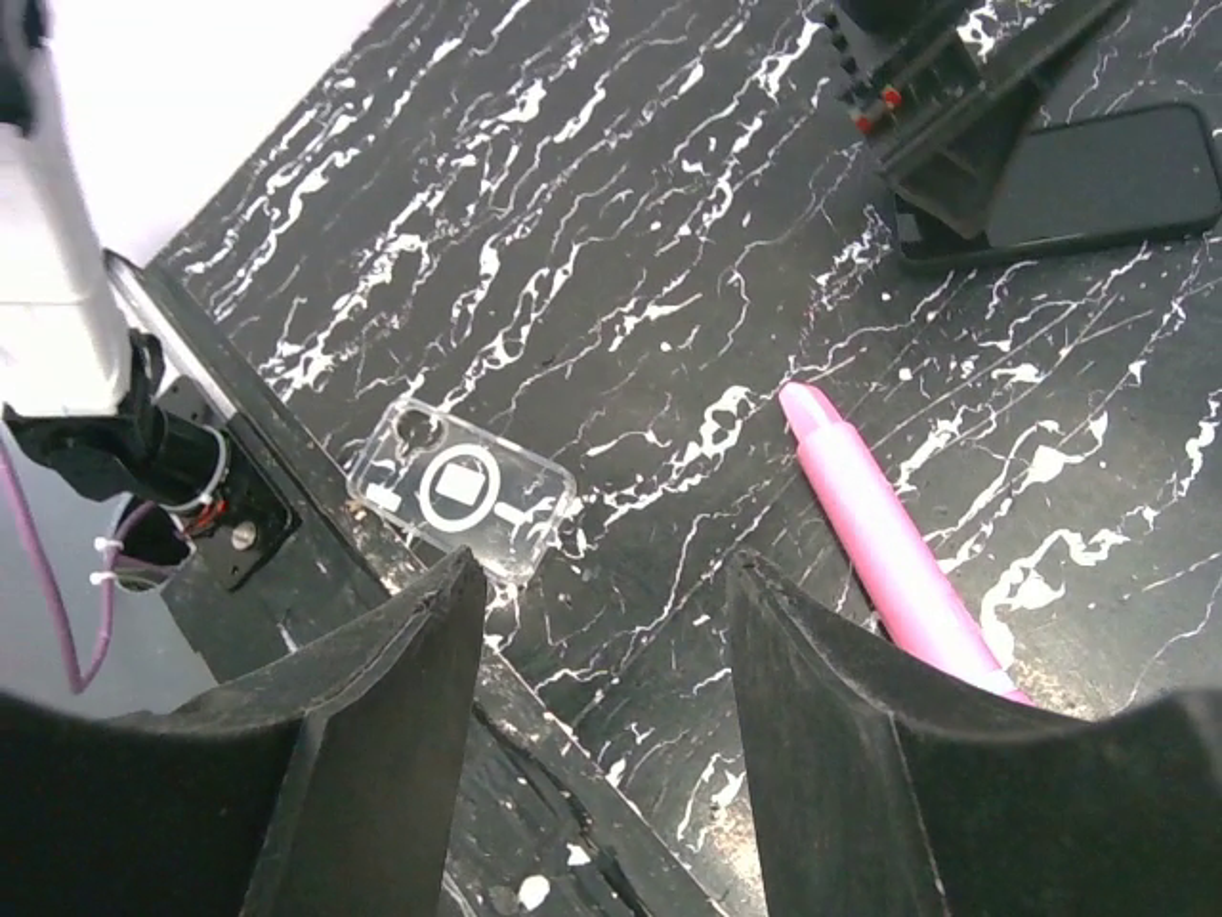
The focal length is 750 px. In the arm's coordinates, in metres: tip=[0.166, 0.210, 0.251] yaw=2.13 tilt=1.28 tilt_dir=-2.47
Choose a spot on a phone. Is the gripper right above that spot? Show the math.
Phone: pixel (1131, 176)
Where the gripper would land: (792, 690)
Gap right in the image ≈ 0.193 m
Gap up in the image ≈ 0.241 m
Image right, in the arm's axes = (cos(yaw), sin(yaw)) = (cos(2.13), sin(2.13)) = (-0.531, 0.848)
Image up, in the arm's axes = (-sin(yaw), cos(yaw)) = (-0.848, -0.531)
Move = gap right × image right + gap up × image up = 0.193 × (-0.531, 0.848) + 0.241 × (-0.848, -0.531) = (-0.307, 0.036) m
Target = tip + move = (0.166, 0.210) + (-0.307, 0.036) = (-0.141, 0.246) m
Distance to move = √((-0.307)² + 0.036²) = 0.309 m
Lined up (within 0.02 m)? 0.309 ≥ 0.02, so no
